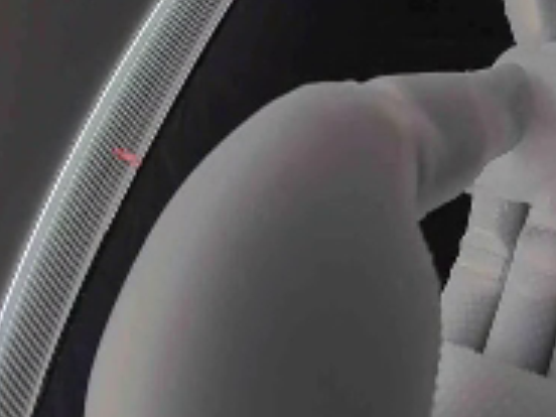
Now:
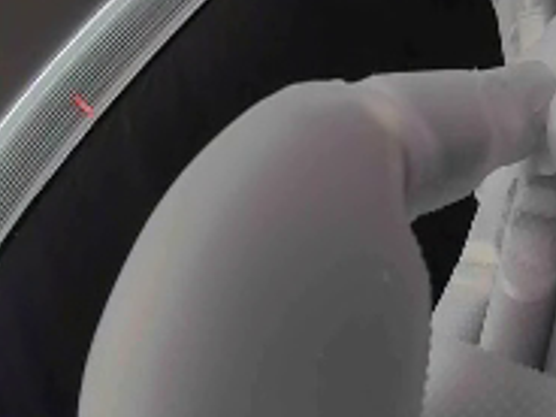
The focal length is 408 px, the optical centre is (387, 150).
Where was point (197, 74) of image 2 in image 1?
[227, 91]
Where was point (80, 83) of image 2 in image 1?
[118, 133]
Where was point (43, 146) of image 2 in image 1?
[94, 205]
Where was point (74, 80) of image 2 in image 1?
[112, 132]
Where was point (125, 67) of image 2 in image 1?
[157, 106]
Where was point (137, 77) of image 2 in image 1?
[171, 111]
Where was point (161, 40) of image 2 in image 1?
[187, 69]
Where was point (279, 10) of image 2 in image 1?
[295, 4]
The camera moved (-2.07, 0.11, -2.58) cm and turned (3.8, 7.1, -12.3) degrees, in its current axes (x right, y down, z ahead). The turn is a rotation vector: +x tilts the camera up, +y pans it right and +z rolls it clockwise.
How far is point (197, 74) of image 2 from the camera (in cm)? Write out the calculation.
In image 1: (227, 91)
Lens distortion: too large to triangulate
Depth ≈ 120.6 cm
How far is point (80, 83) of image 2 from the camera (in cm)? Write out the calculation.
In image 1: (118, 133)
Lens distortion: too large to triangulate
Depth ≈ 115.7 cm
